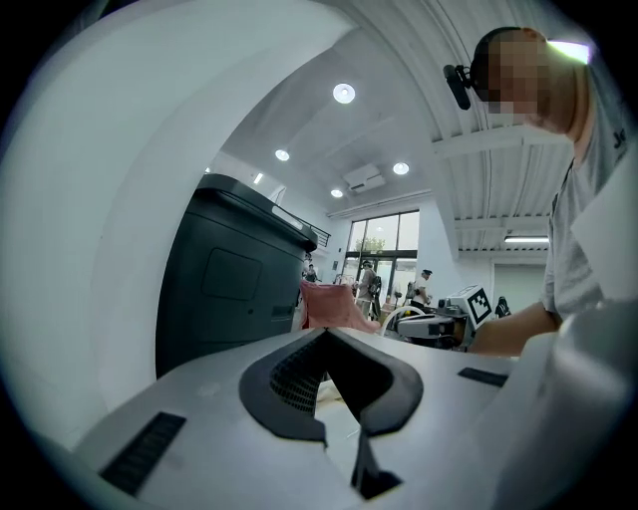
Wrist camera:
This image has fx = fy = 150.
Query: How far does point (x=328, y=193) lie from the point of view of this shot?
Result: 6.50 m
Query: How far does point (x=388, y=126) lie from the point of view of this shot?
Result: 3.11 m
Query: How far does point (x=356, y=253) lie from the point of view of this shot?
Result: 6.62 m
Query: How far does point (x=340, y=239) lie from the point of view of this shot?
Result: 7.35 m
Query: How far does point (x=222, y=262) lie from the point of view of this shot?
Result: 0.35 m
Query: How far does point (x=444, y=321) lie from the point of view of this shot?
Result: 0.21 m
